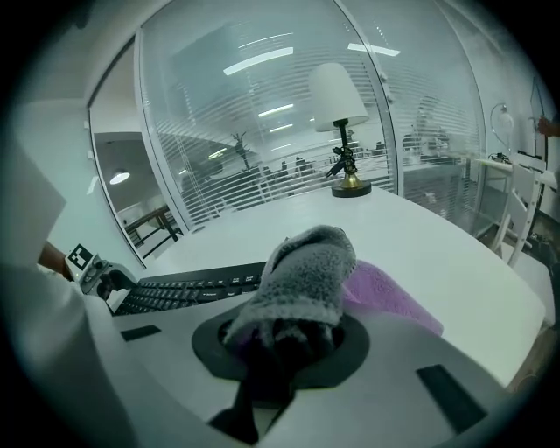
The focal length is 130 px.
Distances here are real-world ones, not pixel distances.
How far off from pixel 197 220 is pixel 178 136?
43.1cm

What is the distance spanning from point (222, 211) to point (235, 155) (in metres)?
0.264

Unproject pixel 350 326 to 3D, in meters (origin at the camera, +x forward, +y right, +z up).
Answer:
(0.052, 0.034, -0.051)

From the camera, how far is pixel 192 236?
46.1cm

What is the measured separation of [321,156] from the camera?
479 millimetres

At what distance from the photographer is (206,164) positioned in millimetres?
519

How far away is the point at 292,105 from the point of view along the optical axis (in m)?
0.400

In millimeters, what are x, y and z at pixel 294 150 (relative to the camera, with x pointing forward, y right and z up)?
(478, 48, 290)

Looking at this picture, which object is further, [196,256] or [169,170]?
[169,170]

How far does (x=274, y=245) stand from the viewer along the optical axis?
251 millimetres

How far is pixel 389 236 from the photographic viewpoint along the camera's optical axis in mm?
171

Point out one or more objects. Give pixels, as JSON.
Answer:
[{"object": "purple-grey fleecy cloth", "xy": [306, 267]}]

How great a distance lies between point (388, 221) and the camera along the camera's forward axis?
0.203 m

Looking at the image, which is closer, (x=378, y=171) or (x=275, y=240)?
(x=275, y=240)

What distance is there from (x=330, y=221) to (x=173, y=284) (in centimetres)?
31.7

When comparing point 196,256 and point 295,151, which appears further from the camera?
point 295,151

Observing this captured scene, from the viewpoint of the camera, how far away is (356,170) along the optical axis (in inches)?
14.04
